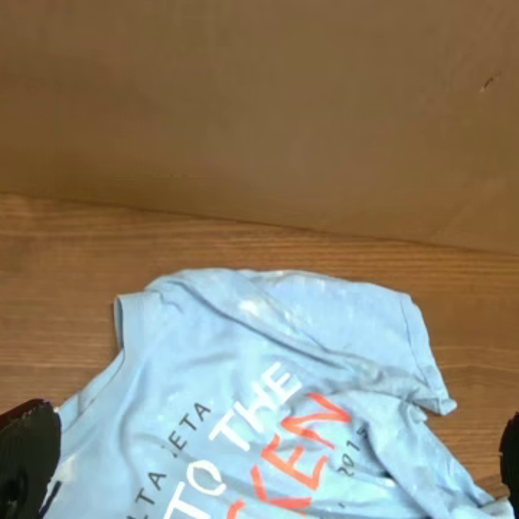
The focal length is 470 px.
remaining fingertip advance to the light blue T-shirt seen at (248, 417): 23.5 cm
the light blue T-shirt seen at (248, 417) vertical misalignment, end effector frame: 22.9 cm down
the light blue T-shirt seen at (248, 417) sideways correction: 3.2 cm to the left
